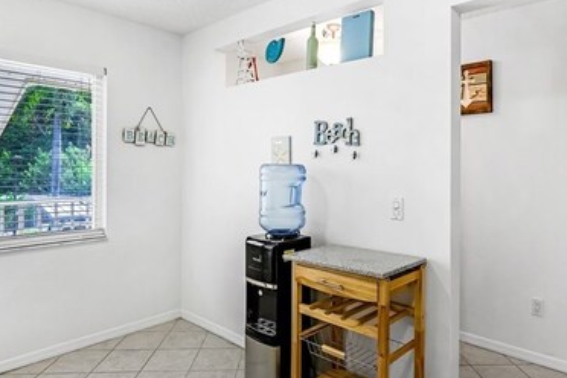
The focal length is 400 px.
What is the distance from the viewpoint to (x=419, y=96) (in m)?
2.01

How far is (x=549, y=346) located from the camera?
2653 mm

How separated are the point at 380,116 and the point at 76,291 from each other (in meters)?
2.59

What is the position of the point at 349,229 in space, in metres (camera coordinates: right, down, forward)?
(0.41, 0.24, 2.41)

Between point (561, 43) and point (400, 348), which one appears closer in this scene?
point (400, 348)

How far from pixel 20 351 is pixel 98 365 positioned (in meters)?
0.53

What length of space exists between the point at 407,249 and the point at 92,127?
2.56m

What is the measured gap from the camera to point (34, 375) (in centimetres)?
280

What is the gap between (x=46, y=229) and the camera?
3.07m

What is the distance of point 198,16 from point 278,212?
173cm

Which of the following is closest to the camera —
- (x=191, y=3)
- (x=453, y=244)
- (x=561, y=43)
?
(x=453, y=244)

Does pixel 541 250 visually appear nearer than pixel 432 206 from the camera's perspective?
No

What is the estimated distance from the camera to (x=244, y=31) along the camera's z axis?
300cm

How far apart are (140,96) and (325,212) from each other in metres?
1.96

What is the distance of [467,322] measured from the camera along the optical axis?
10.1 ft

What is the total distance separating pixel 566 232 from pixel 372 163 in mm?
1460

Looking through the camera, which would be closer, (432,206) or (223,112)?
(432,206)

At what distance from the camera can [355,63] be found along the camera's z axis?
90.4 inches

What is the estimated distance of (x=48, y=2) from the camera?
290 cm

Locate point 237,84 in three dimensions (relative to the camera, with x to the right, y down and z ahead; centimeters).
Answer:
(-36, -85, 320)

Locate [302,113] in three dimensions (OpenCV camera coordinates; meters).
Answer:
(0.14, -0.51, 2.65)

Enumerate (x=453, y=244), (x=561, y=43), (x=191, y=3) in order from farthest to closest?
(x=191, y=3)
(x=561, y=43)
(x=453, y=244)

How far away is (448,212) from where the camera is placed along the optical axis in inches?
75.9
